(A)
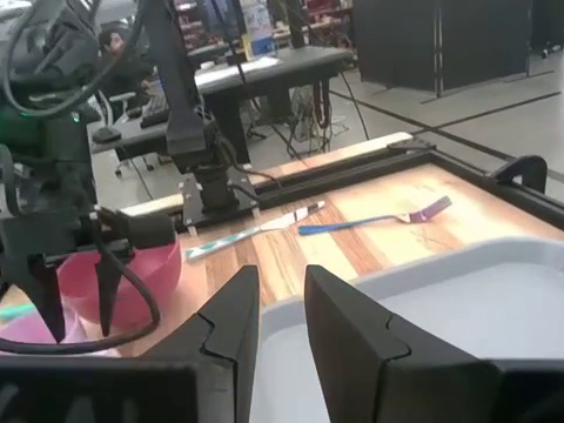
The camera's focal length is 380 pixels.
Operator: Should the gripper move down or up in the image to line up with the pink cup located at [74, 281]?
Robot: down
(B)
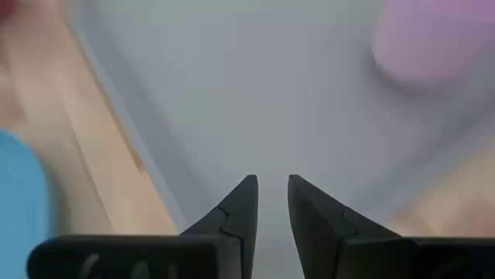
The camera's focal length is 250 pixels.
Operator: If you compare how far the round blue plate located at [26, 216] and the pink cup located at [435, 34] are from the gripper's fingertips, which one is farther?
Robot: the round blue plate
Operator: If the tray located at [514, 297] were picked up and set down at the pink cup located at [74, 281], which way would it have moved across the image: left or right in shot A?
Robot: left
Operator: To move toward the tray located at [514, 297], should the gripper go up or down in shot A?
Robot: down
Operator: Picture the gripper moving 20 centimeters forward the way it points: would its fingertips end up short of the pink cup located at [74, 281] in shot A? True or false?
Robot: true
